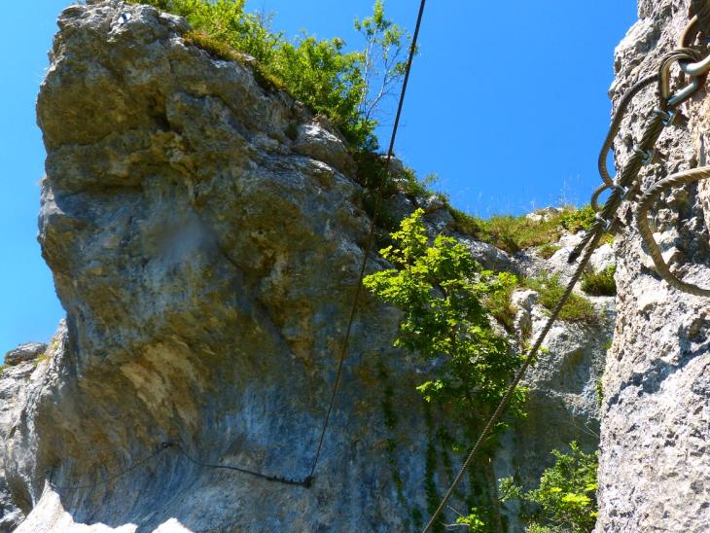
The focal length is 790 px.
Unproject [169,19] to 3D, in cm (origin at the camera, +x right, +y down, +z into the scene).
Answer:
(-302, -402, 1299)

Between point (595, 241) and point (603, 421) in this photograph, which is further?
point (603, 421)

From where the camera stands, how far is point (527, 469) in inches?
450

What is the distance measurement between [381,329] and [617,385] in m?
6.25

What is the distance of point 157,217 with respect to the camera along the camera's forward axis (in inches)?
511

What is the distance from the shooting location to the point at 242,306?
12.4m

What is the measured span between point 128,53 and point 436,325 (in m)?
6.80

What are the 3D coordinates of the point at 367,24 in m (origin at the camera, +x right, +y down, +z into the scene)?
(0.31, -6.11, 20.03)

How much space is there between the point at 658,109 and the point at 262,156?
8467mm

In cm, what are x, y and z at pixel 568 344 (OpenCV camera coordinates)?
(334, 122, 1226)

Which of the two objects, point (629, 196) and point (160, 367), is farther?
point (160, 367)

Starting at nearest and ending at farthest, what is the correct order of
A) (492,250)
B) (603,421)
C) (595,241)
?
(595,241)
(603,421)
(492,250)

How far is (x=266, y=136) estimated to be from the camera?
41.9ft

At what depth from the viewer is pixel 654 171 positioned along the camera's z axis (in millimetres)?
6208

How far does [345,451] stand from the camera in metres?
11.5

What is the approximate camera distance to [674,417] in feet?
17.0

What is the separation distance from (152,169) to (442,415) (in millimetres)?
6299

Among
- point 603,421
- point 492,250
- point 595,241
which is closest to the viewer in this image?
point 595,241

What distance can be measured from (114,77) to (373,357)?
6135 mm

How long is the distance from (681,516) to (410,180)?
11.0 metres

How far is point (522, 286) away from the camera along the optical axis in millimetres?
13826

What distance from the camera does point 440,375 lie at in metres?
10.3

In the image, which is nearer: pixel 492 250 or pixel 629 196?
pixel 629 196
